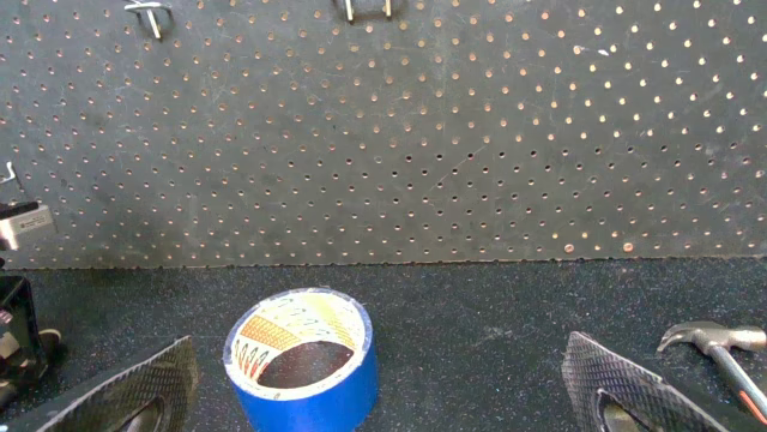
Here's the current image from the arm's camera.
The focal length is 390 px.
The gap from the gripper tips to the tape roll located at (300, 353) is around eight inches.
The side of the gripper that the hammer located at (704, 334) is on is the right.
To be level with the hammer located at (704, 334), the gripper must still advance five inches.
